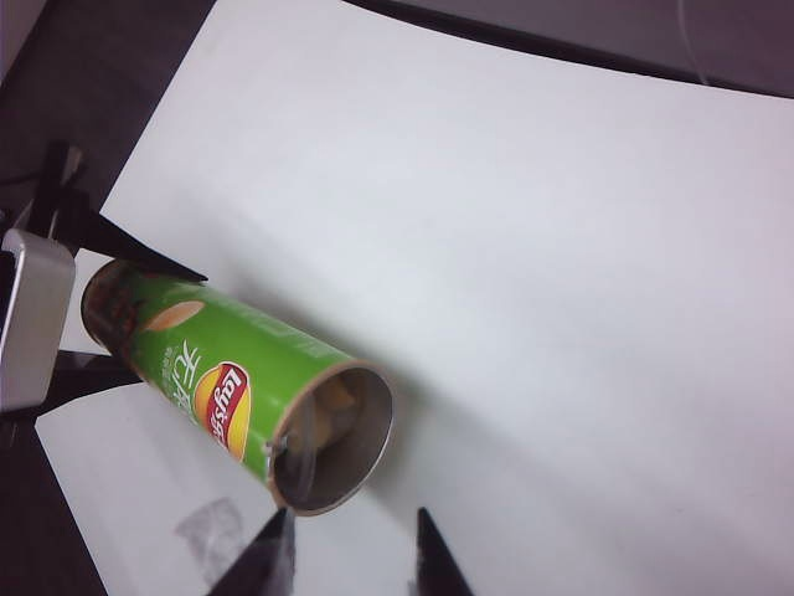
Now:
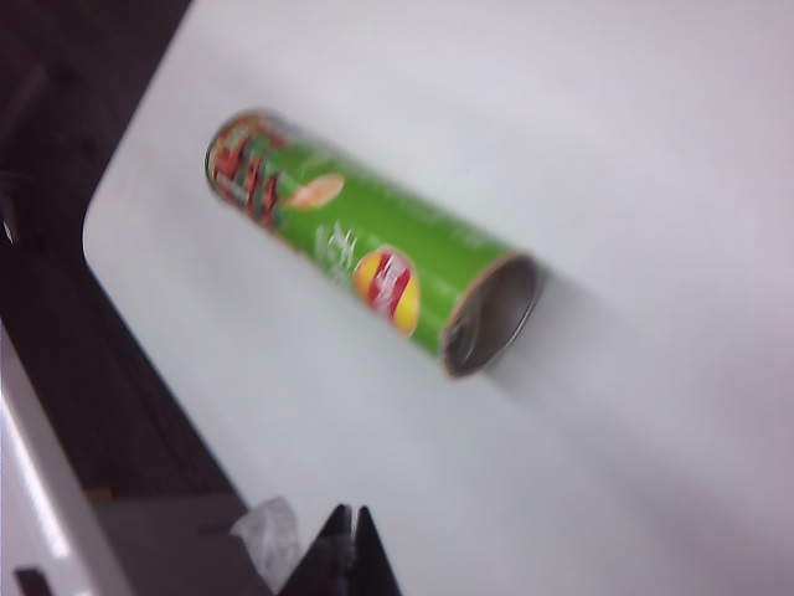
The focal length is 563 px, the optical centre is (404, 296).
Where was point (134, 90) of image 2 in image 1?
hidden
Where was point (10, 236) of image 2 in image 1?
out of view
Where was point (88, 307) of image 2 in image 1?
hidden
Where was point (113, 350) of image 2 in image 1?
hidden
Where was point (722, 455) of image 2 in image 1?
out of view
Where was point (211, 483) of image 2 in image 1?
out of view
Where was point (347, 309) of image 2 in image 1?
hidden
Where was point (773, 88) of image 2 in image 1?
[593, 235]
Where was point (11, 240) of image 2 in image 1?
out of view
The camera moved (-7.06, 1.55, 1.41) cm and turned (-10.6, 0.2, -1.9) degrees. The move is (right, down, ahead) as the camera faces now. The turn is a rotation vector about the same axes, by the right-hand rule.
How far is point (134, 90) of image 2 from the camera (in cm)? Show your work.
In image 1: hidden, so can't triangulate
Estimated depth ~ 186.3 cm
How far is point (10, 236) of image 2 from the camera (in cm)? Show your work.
In image 1: out of view, so can't triangulate
Estimated depth ~ 216.3 cm
